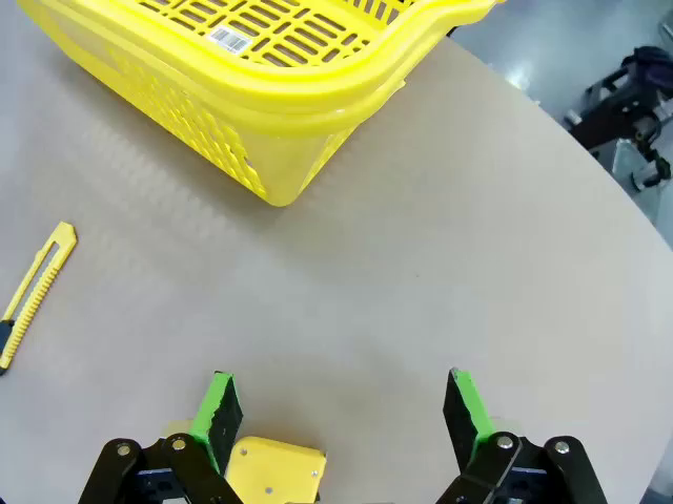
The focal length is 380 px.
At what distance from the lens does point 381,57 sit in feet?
0.245

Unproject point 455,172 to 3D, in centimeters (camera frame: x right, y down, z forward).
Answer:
(9.5, -6.9, 28.8)

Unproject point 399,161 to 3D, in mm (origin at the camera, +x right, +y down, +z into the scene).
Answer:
(48, -76, 283)

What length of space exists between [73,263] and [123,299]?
5.3 cm

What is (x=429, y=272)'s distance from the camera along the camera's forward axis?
0.269 m

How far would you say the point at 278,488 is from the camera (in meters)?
0.206

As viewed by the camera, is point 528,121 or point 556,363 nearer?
point 556,363

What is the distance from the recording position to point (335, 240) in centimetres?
26.5

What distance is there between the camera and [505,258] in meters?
0.280

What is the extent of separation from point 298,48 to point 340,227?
0.159 meters

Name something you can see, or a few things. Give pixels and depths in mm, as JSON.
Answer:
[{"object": "knife", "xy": [32, 295], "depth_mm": 219}, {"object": "tape measure", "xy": [276, 470], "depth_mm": 209}]

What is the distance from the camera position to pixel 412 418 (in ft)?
0.810

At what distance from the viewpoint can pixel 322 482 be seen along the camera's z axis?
230 mm

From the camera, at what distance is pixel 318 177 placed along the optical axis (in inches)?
10.72

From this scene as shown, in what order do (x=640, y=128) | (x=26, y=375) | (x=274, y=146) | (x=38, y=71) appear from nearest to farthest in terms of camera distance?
(x=274, y=146) → (x=26, y=375) → (x=38, y=71) → (x=640, y=128)

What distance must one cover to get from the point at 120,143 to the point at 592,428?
468mm

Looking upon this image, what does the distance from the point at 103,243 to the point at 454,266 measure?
0.259 m

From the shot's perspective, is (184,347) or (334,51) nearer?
(184,347)
